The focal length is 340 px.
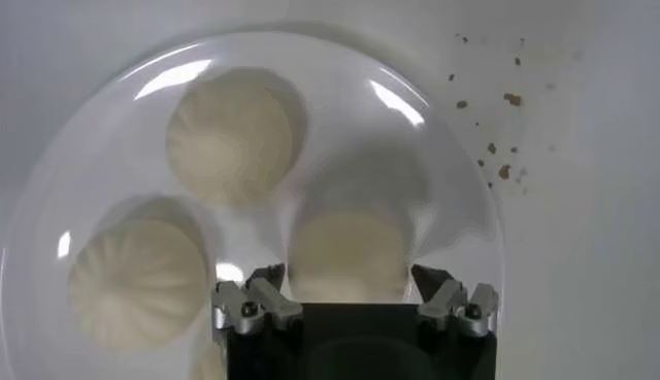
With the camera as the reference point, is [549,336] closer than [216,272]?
No

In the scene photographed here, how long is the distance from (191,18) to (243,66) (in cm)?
6.3

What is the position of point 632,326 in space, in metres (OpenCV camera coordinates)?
(0.230, 0.102, 0.262)

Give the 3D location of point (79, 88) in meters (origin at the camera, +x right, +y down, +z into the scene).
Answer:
(-0.177, -0.073, 0.236)

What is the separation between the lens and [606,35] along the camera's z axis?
0.878 feet

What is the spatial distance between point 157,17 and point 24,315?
0.214 m

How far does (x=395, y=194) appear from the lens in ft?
0.796

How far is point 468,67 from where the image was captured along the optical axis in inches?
10.17

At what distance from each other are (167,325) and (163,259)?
0.040 meters

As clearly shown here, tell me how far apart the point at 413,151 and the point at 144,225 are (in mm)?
185

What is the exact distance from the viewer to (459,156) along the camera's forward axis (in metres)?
0.231

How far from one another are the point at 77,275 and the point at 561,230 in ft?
1.090

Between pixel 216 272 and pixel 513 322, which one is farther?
pixel 513 322

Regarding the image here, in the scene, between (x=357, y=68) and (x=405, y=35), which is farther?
(x=405, y=35)

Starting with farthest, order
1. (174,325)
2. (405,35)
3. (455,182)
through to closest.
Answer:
(405,35), (455,182), (174,325)

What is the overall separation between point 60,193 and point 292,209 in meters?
0.146

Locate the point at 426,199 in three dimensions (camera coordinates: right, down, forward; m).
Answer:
(0.065, 0.004, 0.240)

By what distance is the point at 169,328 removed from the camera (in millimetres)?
209

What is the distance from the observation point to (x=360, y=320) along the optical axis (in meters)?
0.156

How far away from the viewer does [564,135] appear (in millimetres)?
263

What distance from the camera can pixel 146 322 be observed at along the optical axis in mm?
203

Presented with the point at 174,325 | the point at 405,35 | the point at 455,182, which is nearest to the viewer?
the point at 174,325

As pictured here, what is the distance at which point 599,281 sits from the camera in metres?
0.261
